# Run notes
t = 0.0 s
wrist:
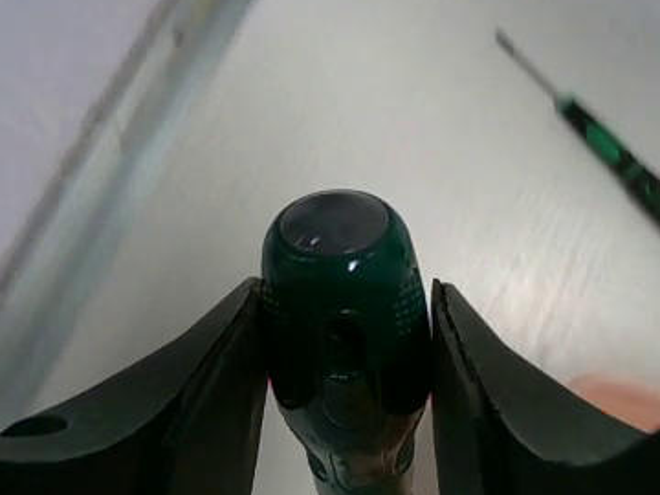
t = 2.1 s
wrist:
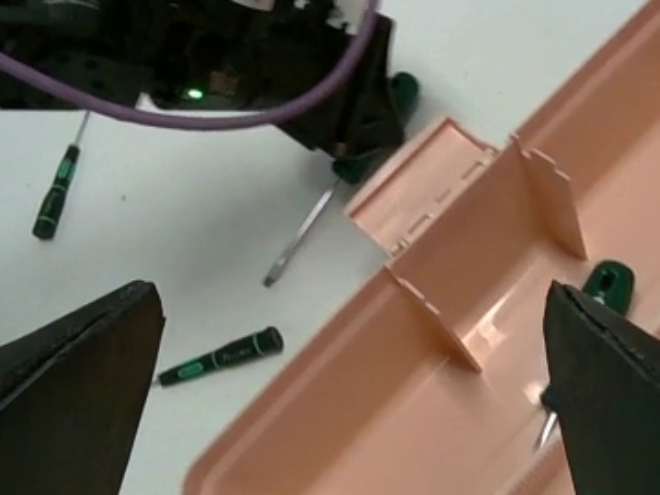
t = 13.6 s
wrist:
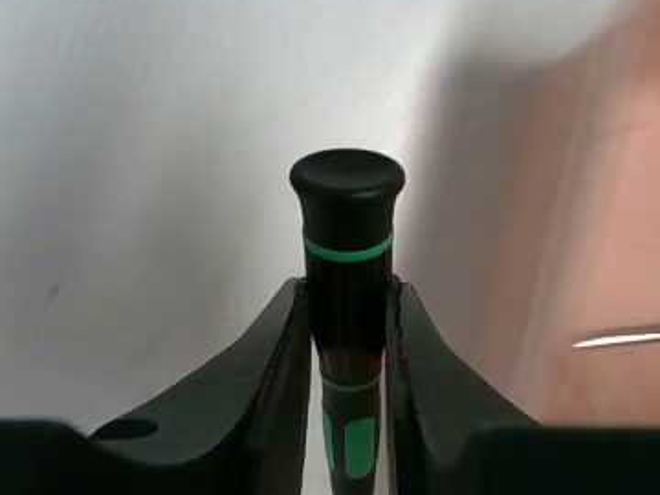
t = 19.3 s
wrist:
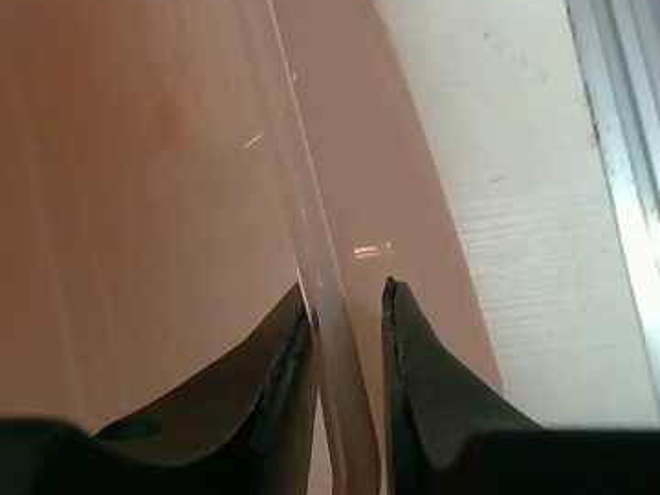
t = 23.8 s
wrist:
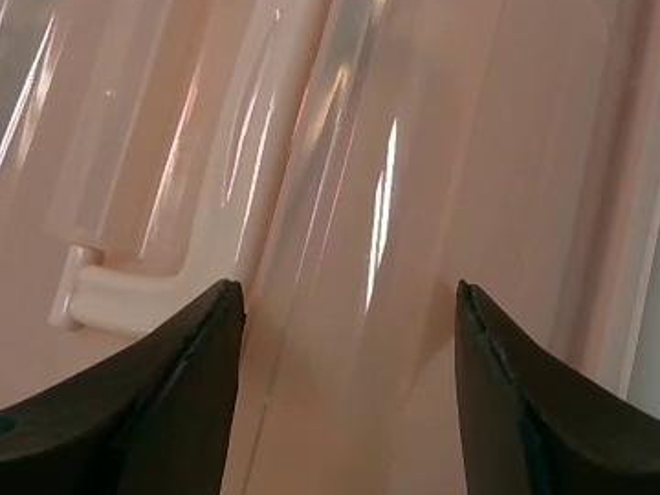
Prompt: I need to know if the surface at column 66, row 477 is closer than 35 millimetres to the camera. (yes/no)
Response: No

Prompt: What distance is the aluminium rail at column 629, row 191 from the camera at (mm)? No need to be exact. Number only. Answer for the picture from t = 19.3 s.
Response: 320

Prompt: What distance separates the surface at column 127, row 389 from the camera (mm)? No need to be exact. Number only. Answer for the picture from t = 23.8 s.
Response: 92

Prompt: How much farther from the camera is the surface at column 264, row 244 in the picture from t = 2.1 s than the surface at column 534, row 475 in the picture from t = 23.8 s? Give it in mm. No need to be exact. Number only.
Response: 492

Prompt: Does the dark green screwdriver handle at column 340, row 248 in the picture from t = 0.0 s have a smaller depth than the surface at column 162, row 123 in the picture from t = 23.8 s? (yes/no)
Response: Yes

